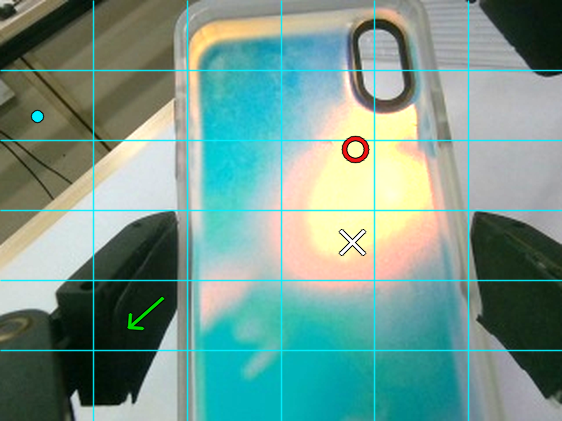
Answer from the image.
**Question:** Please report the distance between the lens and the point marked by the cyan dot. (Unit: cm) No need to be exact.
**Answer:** The point marked by the cyan dot is at a depth of 126 cm.

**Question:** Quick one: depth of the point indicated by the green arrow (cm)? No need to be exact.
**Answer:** The z-distance from the camera to the point indicated by the green arrow is 7 cm.

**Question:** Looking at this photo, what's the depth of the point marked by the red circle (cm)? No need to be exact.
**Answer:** Along the camera's viewing axis, the point marked by the red circle is 9 cm out.

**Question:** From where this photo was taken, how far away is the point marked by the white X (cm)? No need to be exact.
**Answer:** The distance from the camera to the point marked by the white X comes out to 9 cm.

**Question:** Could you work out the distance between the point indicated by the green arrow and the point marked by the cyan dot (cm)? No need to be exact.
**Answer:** A string stretched from the point indicated by the green arrow to the point marked by the cyan dot would measure 145 cm.

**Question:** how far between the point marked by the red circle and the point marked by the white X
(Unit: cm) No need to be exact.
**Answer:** Straight-line distance, the point marked by the red circle to the point marked by the white X: 2 cm.

